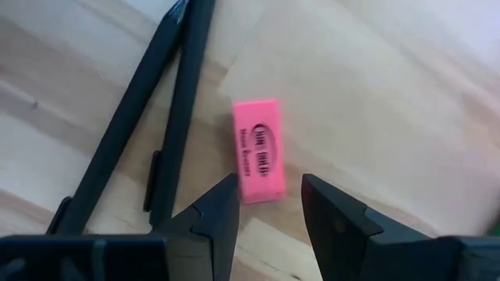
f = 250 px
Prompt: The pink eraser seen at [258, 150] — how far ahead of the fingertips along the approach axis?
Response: 14 mm

